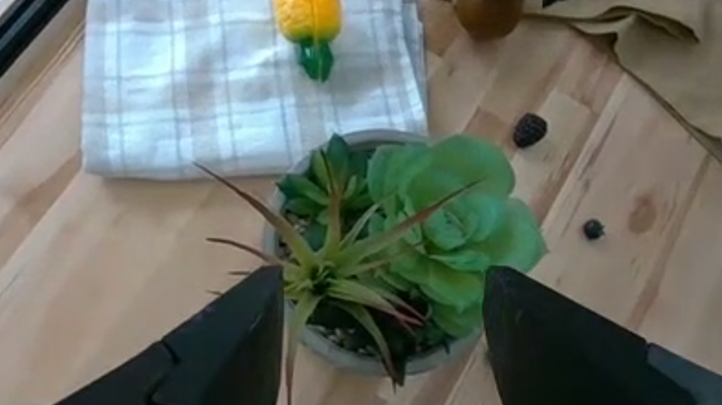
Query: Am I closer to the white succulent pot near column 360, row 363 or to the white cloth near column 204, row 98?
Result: The white succulent pot.
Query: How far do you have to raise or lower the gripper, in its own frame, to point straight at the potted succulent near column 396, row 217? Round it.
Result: You'd move 2 inches down.
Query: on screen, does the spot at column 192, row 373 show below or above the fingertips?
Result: The spot at column 192, row 373 appears below the fingertips in the 2D image.
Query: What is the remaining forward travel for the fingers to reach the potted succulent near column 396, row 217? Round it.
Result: 7 inches along the approach axis.
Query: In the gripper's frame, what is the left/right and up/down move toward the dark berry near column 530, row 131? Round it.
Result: The gripper should go 5 inches right and 2 inches down.
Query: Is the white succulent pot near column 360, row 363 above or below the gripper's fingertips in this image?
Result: The white succulent pot near column 360, row 363 appears below the gripper's fingertips in the image.
